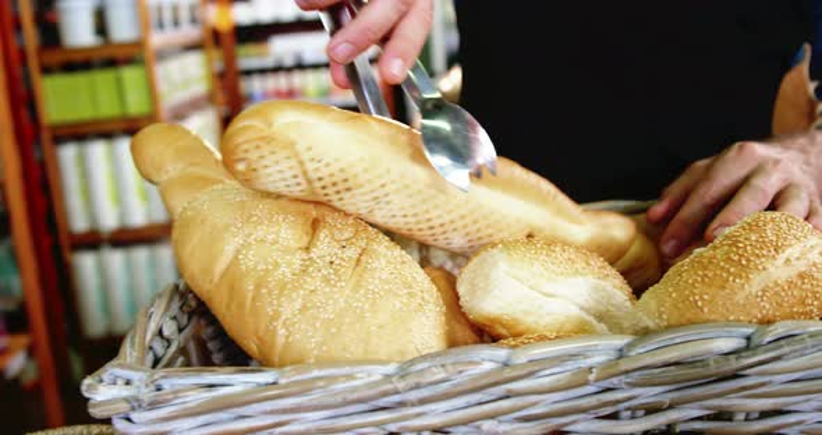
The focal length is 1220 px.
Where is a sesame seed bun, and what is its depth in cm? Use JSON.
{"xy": [545, 290], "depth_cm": 77.4}
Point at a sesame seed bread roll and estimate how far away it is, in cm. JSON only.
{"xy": [406, 184], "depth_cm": 83.1}
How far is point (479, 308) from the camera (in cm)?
76.8
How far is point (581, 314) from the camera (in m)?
0.774
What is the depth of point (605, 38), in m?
1.152
